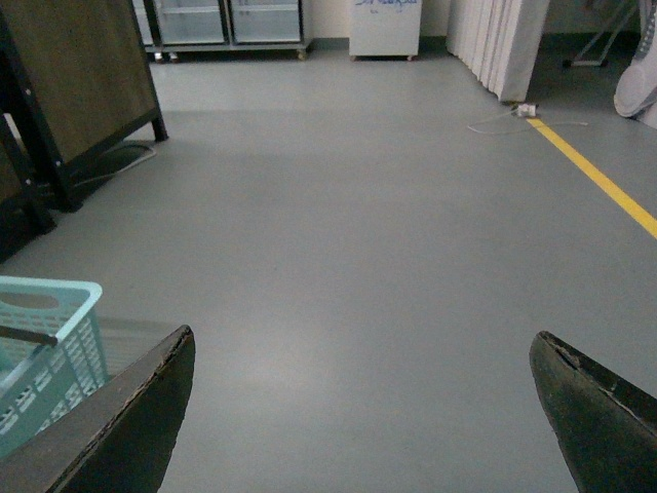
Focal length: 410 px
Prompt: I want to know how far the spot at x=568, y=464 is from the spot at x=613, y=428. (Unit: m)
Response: roughly 0.019 m

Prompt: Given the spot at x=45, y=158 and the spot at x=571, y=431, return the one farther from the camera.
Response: the spot at x=45, y=158

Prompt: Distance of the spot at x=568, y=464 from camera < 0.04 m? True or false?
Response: false

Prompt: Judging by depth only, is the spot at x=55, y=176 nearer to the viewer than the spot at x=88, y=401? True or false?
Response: false

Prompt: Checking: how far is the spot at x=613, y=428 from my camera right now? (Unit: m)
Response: roughly 0.074 m

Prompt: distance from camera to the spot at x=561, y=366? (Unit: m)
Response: roughly 0.088 m

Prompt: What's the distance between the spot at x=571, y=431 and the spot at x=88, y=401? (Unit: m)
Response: roughly 0.095 m

